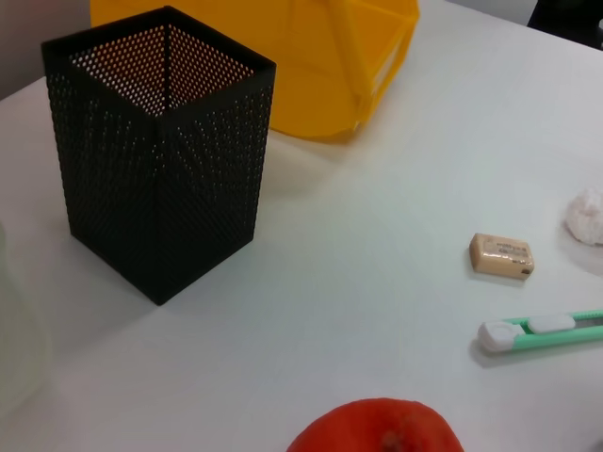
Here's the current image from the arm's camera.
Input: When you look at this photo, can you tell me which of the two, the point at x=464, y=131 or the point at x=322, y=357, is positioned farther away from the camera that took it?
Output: The point at x=464, y=131, I'd say.
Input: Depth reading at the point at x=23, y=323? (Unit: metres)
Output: It's about 0.264 m away.
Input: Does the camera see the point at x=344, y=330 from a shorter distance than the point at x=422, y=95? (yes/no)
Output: yes
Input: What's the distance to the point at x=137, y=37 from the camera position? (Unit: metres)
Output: Depth: 0.272 m.
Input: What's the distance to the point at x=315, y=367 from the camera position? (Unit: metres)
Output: The camera is 0.272 m from the point at x=315, y=367.
